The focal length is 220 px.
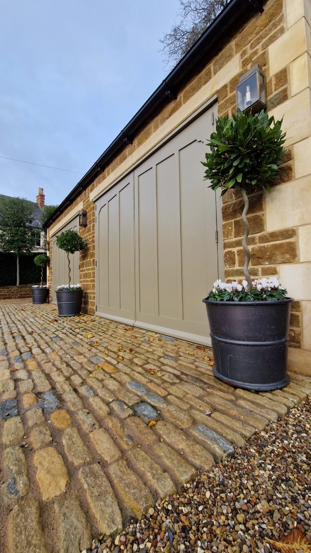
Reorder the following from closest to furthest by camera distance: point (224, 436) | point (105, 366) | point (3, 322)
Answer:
point (224, 436), point (105, 366), point (3, 322)

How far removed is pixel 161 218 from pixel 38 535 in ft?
9.96

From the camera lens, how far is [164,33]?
15.5 feet

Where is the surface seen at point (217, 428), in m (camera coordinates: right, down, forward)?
(0.32, 0.78, 1.13)

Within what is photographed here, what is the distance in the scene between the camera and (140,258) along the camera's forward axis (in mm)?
3609

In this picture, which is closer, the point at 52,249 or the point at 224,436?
the point at 224,436

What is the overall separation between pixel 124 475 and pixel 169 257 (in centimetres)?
240

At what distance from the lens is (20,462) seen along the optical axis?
0.93 metres

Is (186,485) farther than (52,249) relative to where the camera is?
No

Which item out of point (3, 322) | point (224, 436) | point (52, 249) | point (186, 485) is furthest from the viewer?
point (52, 249)

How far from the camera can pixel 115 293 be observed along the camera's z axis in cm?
430

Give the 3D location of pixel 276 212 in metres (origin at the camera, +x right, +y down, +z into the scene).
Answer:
(1.02, -0.54, 1.85)

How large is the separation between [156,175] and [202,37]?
147 cm

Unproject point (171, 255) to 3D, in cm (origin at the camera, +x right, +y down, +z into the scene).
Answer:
(22, -28, 297)

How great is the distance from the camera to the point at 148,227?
3439 millimetres

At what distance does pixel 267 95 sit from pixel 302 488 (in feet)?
8.68

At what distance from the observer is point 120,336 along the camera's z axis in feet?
10.1

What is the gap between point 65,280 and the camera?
23.2 ft

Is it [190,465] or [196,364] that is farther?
[196,364]

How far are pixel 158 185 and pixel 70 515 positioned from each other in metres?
3.32

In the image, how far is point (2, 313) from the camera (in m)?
6.04

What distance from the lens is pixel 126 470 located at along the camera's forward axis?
894 millimetres

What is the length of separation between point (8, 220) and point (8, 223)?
0.60ft
